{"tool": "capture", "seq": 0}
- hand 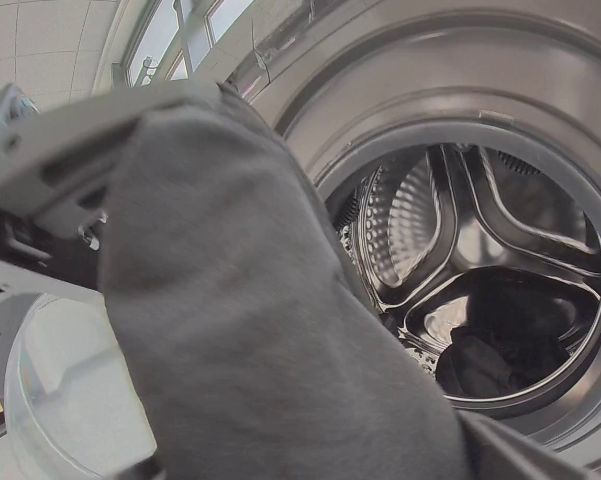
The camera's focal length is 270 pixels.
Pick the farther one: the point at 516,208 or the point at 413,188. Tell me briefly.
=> The point at 413,188 sits farther back.
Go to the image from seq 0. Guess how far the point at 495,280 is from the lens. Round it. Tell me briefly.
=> The camera is 38 cm from the point at 495,280.
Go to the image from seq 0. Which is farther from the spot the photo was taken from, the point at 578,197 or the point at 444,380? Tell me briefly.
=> The point at 444,380 sits farther back.
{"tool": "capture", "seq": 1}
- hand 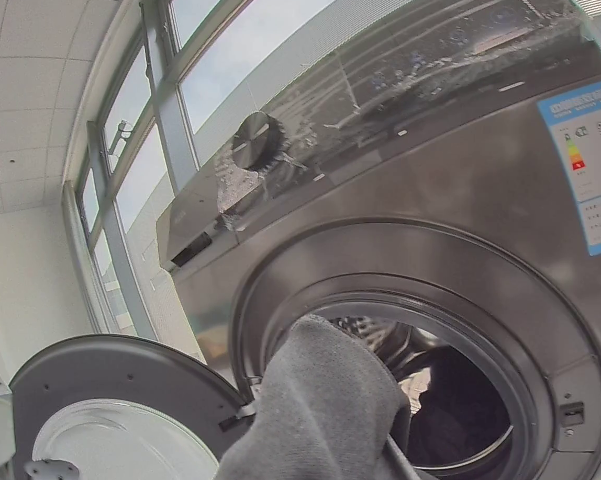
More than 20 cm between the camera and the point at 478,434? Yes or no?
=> yes
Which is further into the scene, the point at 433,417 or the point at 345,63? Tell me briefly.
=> The point at 433,417 sits farther back.
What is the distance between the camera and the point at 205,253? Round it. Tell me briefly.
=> Looks like 36 cm.
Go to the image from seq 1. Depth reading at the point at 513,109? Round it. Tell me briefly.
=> 14 cm, roughly.
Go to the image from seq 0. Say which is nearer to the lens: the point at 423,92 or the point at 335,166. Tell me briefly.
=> The point at 423,92 is closest.
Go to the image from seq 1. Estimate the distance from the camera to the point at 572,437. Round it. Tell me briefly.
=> Looks like 12 cm.
